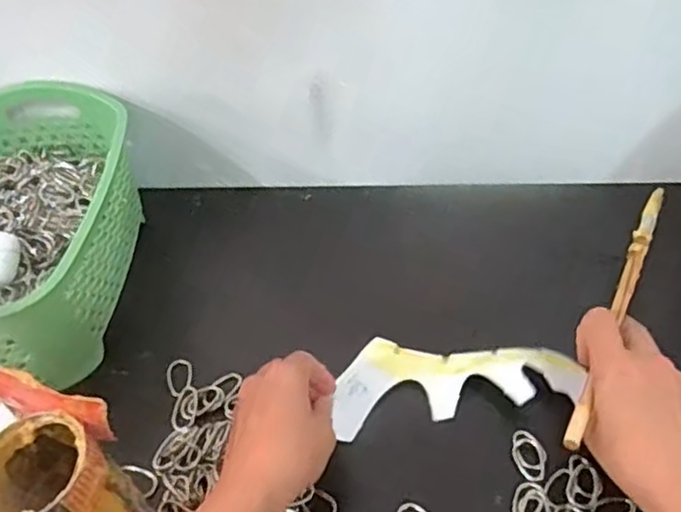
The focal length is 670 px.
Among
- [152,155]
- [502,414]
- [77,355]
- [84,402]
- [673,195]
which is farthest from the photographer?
[152,155]

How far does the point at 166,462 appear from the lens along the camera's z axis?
19.20 inches

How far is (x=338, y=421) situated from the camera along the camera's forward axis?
1.631 ft

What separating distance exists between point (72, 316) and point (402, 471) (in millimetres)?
268

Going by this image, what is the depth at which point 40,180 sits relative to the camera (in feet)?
1.997

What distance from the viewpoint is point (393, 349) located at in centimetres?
53.0

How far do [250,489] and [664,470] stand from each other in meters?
0.227

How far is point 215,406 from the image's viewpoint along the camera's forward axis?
519mm

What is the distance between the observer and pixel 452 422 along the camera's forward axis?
48.6cm

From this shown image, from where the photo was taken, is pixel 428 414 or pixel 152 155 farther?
pixel 152 155

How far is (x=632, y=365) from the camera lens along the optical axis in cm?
40.9

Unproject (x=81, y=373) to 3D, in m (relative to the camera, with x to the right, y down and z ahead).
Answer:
(-0.209, 0.095, 0.544)

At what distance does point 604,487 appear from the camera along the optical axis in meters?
0.442

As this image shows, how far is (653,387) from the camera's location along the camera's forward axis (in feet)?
1.300

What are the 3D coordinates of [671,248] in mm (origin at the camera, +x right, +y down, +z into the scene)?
(313, -7, 638)

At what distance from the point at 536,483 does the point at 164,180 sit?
46.6 centimetres

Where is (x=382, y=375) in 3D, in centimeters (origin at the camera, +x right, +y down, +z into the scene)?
(3.2, 9.1, 51.5)

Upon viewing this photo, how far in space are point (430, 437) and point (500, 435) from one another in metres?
0.049

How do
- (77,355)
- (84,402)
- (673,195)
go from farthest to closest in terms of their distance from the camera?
(673,195), (77,355), (84,402)

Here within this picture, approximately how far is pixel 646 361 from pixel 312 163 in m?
0.375

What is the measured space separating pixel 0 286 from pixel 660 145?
0.590 meters

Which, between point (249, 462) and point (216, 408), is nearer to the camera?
point (249, 462)

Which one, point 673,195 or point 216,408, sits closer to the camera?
point 216,408
